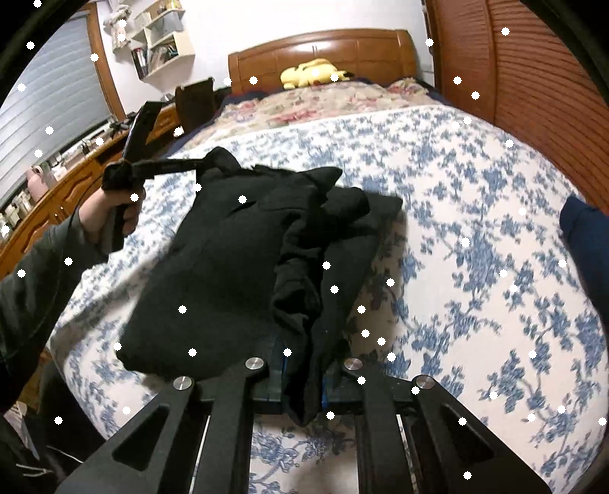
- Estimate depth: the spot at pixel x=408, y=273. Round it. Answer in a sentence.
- Measured from the camera, the spot at pixel x=408, y=273 is 21 cm away.
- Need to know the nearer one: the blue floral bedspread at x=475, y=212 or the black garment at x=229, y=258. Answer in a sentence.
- The blue floral bedspread at x=475, y=212 and the black garment at x=229, y=258 differ in depth, and the closer of them is the black garment.
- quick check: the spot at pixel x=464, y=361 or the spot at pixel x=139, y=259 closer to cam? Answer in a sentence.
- Between the spot at pixel x=464, y=361 and the spot at pixel x=139, y=259, the lens is nearest to the spot at pixel x=464, y=361.
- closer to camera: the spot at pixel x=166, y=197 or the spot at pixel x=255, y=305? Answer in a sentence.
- The spot at pixel x=166, y=197 and the spot at pixel x=255, y=305 differ in depth, and the closer of them is the spot at pixel x=255, y=305.
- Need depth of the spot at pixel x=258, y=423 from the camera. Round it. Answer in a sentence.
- Relative to the camera, the spot at pixel x=258, y=423 sits at a depth of 13 cm.
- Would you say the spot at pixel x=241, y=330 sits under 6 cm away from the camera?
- no
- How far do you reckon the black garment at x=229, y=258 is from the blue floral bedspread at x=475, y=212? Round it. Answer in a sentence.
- Going straight from the black garment at x=229, y=258 to the blue floral bedspread at x=475, y=212 covers 30 cm.
